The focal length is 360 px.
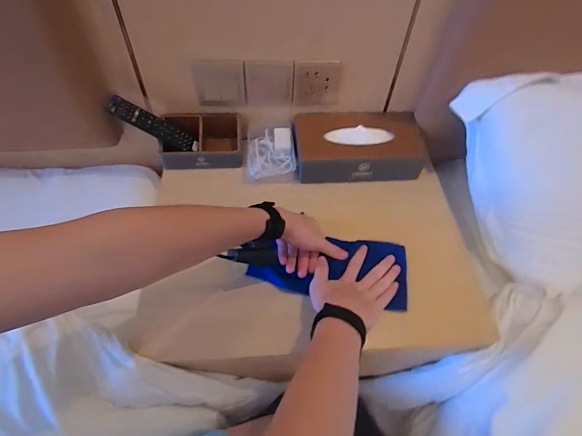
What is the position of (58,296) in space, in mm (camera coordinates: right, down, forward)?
(-193, 66, 298)

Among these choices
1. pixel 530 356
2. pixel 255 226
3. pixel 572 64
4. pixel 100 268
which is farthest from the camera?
pixel 572 64

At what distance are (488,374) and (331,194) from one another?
0.39m

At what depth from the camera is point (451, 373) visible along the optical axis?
0.58m

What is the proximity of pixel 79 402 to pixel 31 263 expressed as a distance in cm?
29.0

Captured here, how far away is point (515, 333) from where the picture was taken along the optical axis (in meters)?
0.55

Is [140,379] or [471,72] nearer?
[140,379]

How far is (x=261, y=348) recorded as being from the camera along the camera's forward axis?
1.675ft

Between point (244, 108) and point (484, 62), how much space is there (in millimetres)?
439

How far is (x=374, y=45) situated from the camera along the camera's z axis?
644 millimetres

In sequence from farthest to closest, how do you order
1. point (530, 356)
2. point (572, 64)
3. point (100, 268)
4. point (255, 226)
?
point (572, 64)
point (530, 356)
point (255, 226)
point (100, 268)

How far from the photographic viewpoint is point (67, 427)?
471 mm

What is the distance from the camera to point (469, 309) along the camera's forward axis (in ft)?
1.74

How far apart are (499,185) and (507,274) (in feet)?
0.52

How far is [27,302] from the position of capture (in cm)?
28.7

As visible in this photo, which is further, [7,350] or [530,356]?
[530,356]

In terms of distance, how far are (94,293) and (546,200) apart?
0.68 metres

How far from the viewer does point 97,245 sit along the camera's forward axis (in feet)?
1.04

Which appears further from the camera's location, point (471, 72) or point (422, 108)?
point (422, 108)

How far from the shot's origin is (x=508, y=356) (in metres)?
0.55

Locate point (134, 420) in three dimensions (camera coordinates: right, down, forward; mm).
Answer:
(-215, 279, 493)

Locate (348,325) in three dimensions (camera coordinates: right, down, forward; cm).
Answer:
(6.6, 12.4, 41.3)

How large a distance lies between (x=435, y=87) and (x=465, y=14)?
0.13 m
